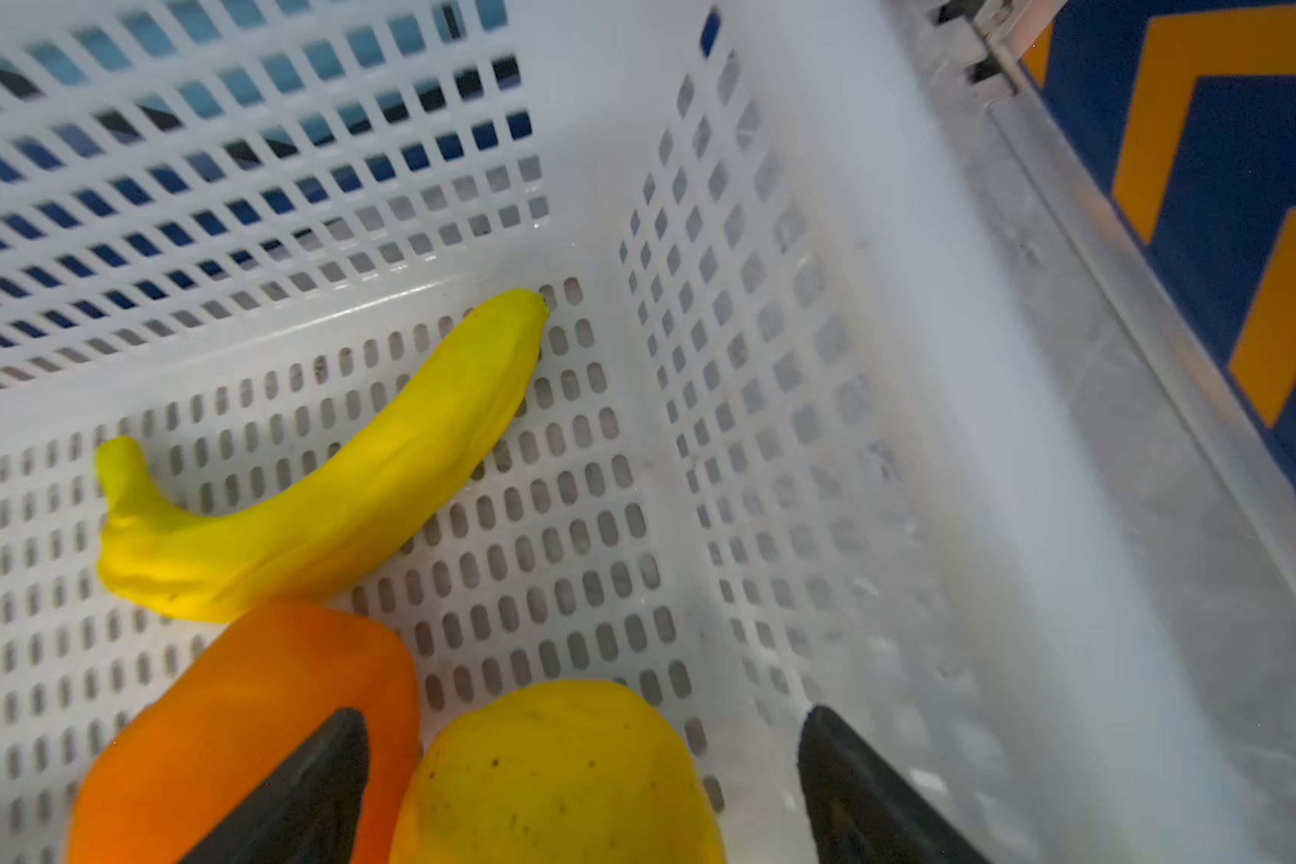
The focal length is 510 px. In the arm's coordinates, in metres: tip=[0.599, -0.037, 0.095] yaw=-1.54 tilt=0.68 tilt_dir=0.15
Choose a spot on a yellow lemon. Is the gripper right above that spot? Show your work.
Yellow lemon: at (554, 788)
Where the gripper would land: (579, 721)
Offset right in the image ~ -0.004 m
Offset up in the image ~ -0.009 m
Image right, in the arm's axes = (cos(yaw), sin(yaw)) = (cos(-1.54), sin(-1.54)) = (0.031, -1.000)
Image up, in the arm's axes = (-sin(yaw), cos(yaw)) = (1.000, 0.031)
Move = offset right * image right + offset up * image up = -0.004 * (0.031, -1.000) + (-0.009) * (1.000, 0.031) = (-0.009, 0.004) m
Target = tip + move = (0.599, -0.037) + (-0.009, 0.004) = (0.590, -0.033) m
Distance to move = sqrt((-0.009)**2 + 0.004**2) = 0.010 m
Lined up (within 0.02 m)? 0.010 < 0.02, so yes
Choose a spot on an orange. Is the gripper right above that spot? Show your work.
Orange: at (239, 735)
Where the gripper would land: (579, 721)
Offset right in the image ~ -0.069 m
Offset up in the image ~ -0.003 m
Image right, in the arm's axes = (cos(yaw), sin(yaw)) = (cos(-1.54), sin(-1.54)) = (0.031, -1.000)
Image up, in the arm's axes = (-sin(yaw), cos(yaw)) = (1.000, 0.031)
Move = offset right * image right + offset up * image up = -0.069 * (0.031, -1.000) + (-0.003) * (1.000, 0.031) = (-0.005, 0.069) m
Target = tip + move = (0.599, -0.037) + (-0.005, 0.069) = (0.594, 0.032) m
Distance to move = sqrt((-0.005)**2 + 0.069**2) = 0.069 m
Lined up (within 0.02 m)? 0.069 >= 0.02, so no
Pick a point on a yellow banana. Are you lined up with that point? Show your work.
Yellow banana: at (327, 488)
Where the gripper would land: (579, 721)
Offset right in the image ~ -0.074 m
Offset up in the image ~ 0.048 m
Image right, in the arm's axes = (cos(yaw), sin(yaw)) = (cos(-1.54), sin(-1.54)) = (0.031, -1.000)
Image up, in the arm's axes = (-sin(yaw), cos(yaw)) = (1.000, 0.031)
Move = offset right * image right + offset up * image up = -0.074 * (0.031, -1.000) + 0.048 * (1.000, 0.031) = (0.046, 0.075) m
Target = tip + move = (0.599, -0.037) + (0.046, 0.075) = (0.645, 0.038) m
Distance to move = sqrt(0.046**2 + 0.075**2) = 0.088 m
Lined up (within 0.02 m)? 0.088 >= 0.02, so no
